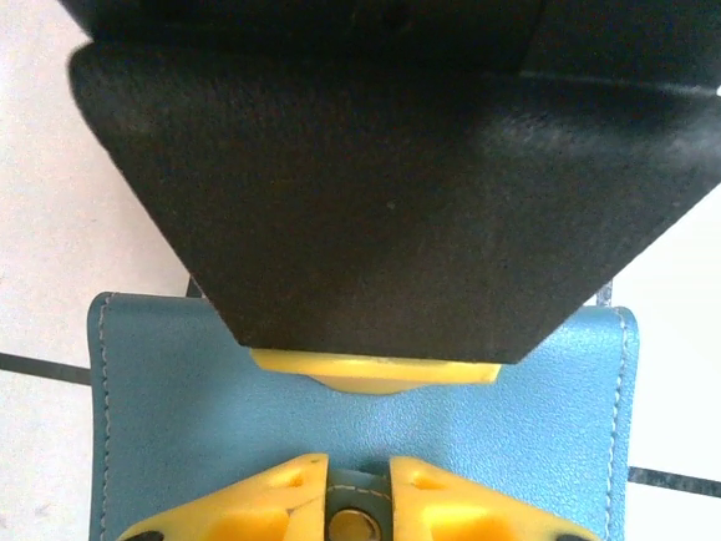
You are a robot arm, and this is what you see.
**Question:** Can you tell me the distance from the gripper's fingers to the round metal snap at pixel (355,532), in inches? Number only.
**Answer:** 0.4

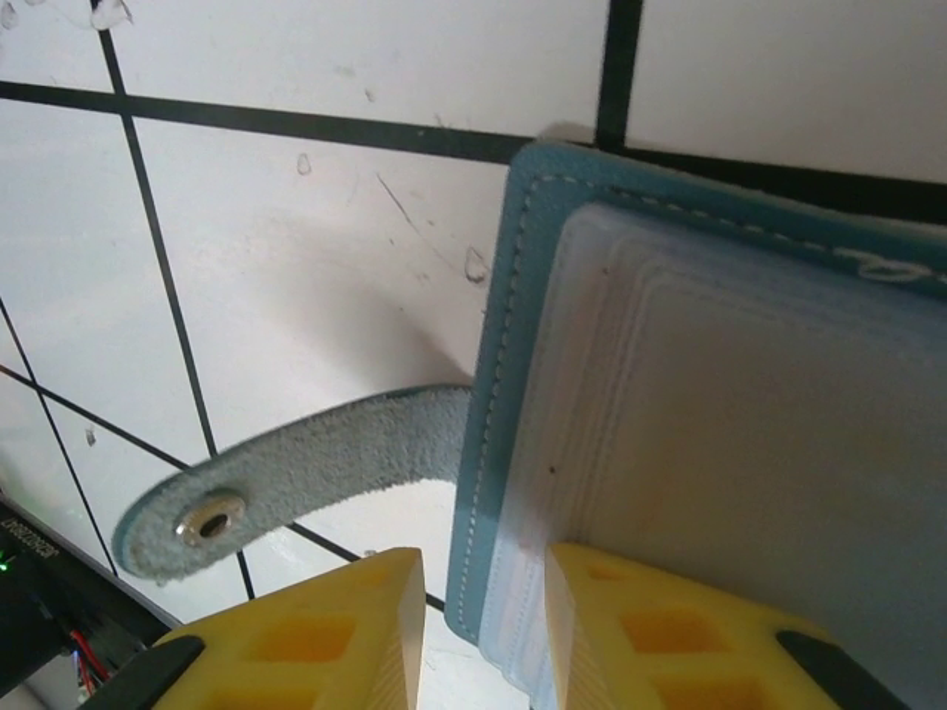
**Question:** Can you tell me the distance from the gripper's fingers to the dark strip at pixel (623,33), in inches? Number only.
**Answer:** 3.1

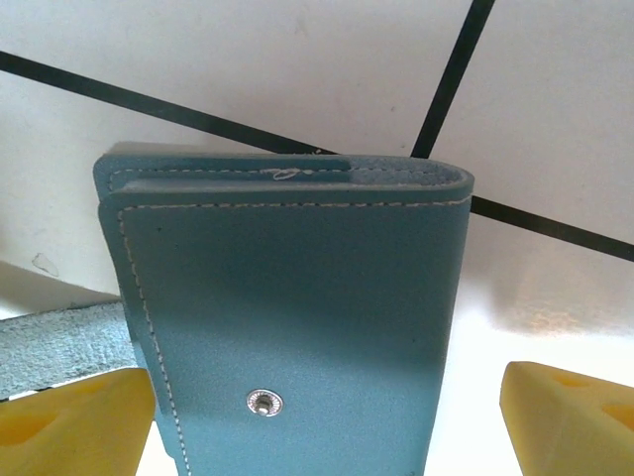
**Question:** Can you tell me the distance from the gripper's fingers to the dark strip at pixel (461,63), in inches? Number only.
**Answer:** 3.0

